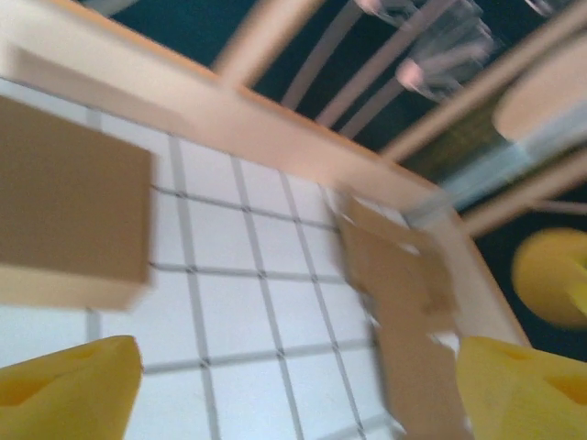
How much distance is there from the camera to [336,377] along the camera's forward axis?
0.459m

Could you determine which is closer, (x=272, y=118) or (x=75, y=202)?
(x=75, y=202)

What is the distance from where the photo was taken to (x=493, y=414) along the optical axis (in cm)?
7.9

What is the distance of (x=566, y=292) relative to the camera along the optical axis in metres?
0.672

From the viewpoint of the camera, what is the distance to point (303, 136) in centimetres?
56.1

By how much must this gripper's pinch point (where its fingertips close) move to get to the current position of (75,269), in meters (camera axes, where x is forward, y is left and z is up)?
(0.172, 0.161, -0.001)

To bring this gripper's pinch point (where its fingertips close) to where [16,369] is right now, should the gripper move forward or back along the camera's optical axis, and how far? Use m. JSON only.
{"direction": "back", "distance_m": 0.021}

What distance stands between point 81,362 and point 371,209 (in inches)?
27.49

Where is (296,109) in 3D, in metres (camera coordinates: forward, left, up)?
(0.510, -0.007, 0.158)

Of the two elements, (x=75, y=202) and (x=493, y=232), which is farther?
(x=493, y=232)

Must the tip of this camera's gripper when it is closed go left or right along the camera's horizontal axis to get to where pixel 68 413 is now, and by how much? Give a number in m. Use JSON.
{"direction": "left", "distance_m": 0.043}

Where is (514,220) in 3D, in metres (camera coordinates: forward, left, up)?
(0.753, -0.465, 0.003)

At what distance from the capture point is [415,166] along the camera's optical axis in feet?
2.380

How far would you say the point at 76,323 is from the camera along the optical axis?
0.969 ft

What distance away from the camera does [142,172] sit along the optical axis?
357 mm

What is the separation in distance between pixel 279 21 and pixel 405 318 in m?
0.512

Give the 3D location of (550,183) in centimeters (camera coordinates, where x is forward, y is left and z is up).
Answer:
(71.8, -51.8, 7.7)

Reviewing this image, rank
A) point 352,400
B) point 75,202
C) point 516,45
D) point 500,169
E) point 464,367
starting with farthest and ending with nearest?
point 500,169, point 516,45, point 352,400, point 75,202, point 464,367

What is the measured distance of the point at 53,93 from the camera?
392mm

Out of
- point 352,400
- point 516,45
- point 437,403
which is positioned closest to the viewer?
point 352,400

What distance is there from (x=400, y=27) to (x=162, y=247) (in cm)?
37.9

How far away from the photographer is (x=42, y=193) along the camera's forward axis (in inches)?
10.95

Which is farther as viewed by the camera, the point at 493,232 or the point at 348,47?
the point at 493,232

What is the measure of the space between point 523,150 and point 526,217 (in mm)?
138

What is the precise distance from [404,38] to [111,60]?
1.135 ft

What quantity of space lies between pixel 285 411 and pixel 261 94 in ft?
1.243

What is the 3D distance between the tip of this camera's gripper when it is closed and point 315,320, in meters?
0.408
